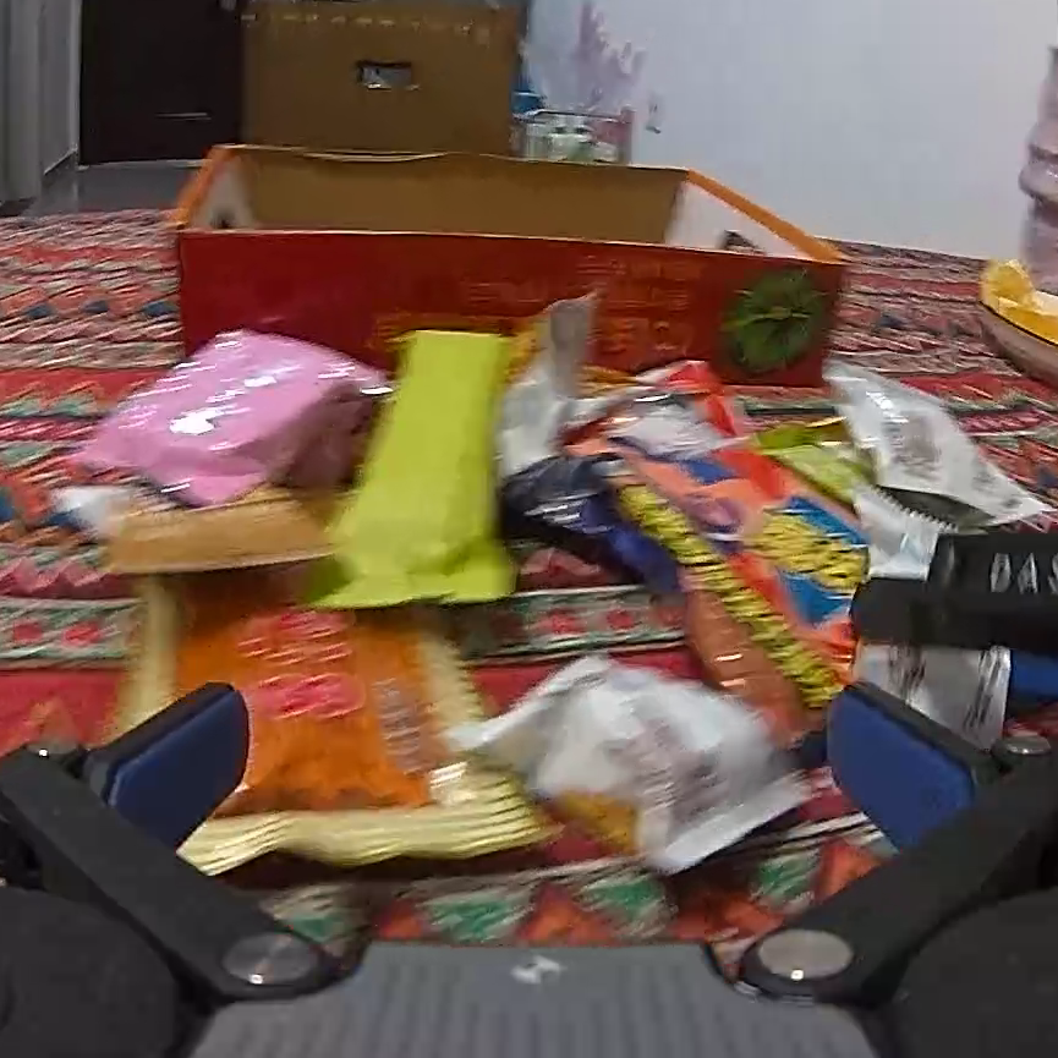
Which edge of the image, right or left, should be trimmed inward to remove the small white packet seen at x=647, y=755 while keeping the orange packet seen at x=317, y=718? right
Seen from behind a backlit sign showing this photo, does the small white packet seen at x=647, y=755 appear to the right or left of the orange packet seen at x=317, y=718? left
